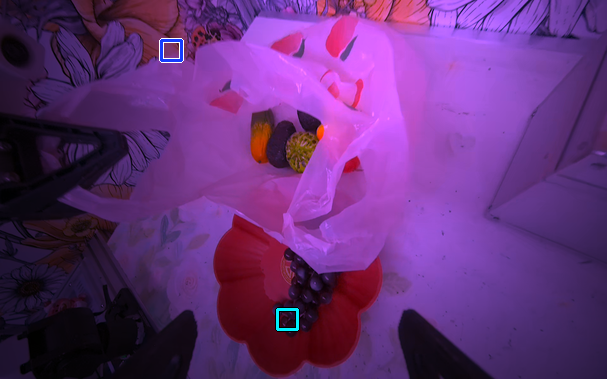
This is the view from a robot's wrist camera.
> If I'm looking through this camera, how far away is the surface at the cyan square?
30.6 cm.
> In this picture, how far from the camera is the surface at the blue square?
53.5 cm.
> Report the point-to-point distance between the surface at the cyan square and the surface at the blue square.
63.8 cm.
